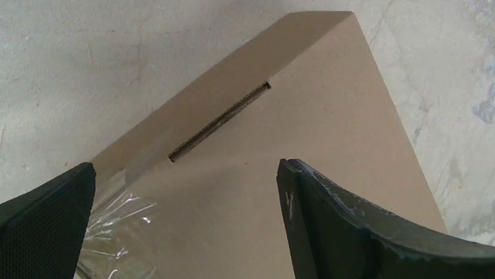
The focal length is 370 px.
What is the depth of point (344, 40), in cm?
19.0
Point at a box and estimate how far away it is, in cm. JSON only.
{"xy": [291, 100], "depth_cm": 18.6}
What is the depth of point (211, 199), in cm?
18.2
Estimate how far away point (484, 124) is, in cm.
33.8
